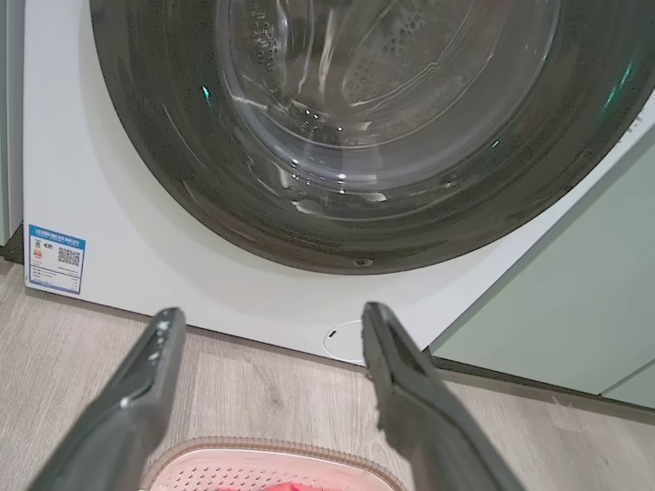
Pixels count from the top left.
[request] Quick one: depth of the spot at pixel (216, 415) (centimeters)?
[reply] 60.1 cm
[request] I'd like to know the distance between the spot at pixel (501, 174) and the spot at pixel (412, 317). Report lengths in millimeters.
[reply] 269 mm
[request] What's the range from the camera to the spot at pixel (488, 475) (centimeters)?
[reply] 7.0 cm
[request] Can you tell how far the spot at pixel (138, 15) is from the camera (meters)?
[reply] 0.349 m
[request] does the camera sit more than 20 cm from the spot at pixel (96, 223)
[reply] Yes
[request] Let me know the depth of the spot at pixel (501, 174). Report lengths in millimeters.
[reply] 477 mm
